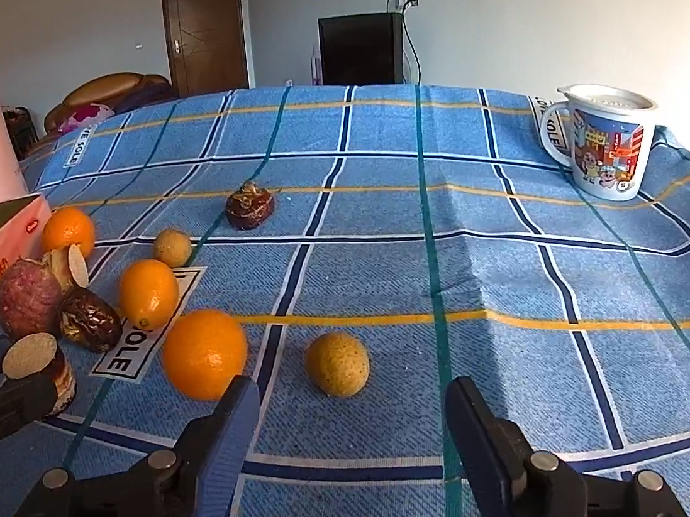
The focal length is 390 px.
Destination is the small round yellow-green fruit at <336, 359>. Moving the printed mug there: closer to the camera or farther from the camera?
closer
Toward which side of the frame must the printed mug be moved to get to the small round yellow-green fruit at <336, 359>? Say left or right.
left
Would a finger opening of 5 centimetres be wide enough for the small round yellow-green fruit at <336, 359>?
yes
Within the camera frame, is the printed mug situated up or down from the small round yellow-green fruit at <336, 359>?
up
